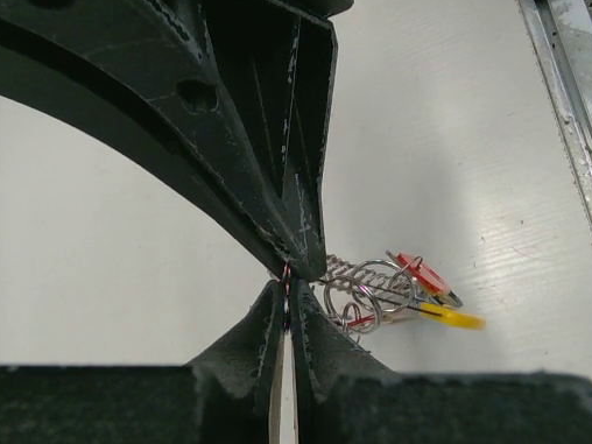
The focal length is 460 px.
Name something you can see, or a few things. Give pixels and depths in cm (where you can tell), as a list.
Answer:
- keyring (366, 288)
- yellow tag (456, 319): 33.9 cm
- table (477, 125): 35.9 cm
- red tag (423, 273): 35.2 cm

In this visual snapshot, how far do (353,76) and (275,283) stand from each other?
31.7 cm

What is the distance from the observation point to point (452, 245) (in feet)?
1.150

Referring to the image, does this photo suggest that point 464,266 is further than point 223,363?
Yes

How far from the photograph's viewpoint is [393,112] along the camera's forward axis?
1.279 feet

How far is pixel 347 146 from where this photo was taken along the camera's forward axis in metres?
0.402

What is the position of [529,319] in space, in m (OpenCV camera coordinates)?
(0.165, 0.069, 0.320)

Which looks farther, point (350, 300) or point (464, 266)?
point (350, 300)

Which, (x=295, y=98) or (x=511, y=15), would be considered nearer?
(x=295, y=98)

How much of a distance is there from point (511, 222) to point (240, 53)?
10.94 inches

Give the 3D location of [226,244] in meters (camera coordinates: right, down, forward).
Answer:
(-0.067, 0.021, 0.438)

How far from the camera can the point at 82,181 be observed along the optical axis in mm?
542

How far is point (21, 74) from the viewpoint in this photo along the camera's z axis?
0.087m

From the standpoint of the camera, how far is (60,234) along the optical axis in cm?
54.3

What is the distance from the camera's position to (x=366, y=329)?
36.3 cm

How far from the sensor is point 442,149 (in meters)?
0.367

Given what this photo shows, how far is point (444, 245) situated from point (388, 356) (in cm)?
9.7

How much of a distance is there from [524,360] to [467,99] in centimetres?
20.1
